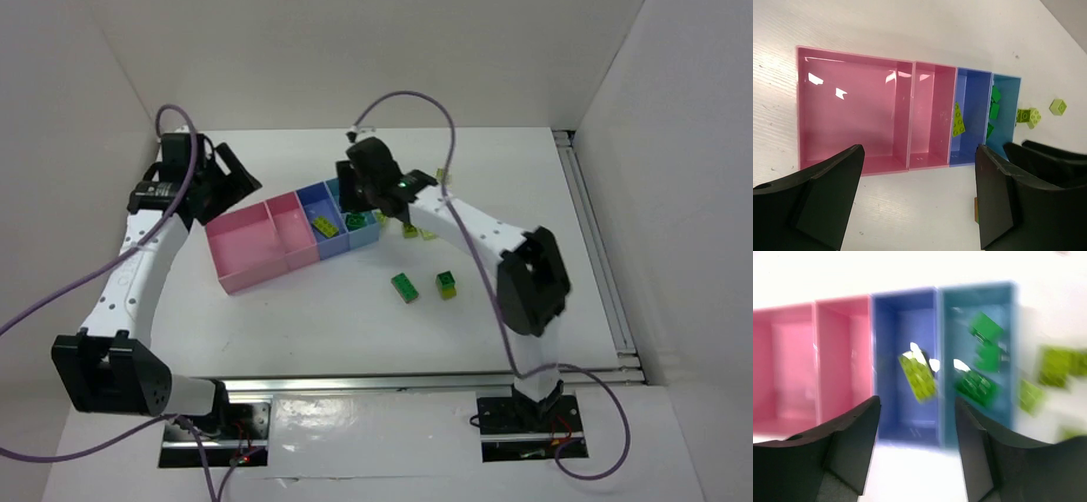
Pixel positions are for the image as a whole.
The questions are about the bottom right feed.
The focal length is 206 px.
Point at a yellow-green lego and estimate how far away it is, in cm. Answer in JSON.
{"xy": [919, 376], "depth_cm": 26.5}
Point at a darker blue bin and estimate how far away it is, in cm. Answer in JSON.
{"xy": [888, 329], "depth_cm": 26.6}
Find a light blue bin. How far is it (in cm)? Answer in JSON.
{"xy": [1003, 308], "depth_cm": 24.5}
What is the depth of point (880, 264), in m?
0.297
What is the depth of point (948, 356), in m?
0.269
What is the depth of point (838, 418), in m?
0.099
